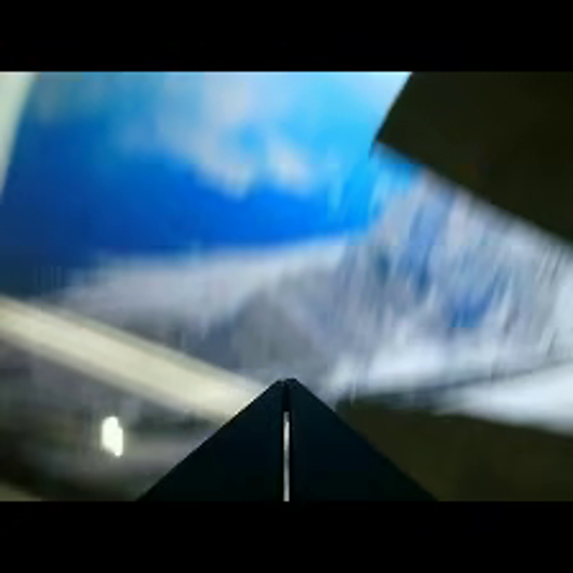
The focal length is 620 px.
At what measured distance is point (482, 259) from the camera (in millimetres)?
364

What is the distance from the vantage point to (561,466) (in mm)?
361

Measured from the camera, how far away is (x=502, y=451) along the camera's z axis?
0.370 meters

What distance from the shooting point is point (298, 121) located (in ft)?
1.270

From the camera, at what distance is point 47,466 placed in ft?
1.503

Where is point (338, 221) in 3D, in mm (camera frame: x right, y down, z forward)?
(45, -47, 384)

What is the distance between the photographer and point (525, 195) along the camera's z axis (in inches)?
14.01

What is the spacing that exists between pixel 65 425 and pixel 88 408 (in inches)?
0.96

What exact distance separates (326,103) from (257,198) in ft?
0.239

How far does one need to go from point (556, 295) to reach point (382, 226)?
0.353ft

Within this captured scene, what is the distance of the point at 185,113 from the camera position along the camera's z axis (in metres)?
0.407

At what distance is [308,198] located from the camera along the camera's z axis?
38.8 centimetres

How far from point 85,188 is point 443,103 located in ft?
0.798

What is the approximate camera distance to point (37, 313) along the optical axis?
448mm

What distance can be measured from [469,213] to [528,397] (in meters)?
0.114

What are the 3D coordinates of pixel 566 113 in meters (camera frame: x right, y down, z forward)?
(0.170, -0.104, 0.349)

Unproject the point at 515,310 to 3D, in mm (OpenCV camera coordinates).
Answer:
(146, 8, 361)

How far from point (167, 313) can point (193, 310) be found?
0.062 ft
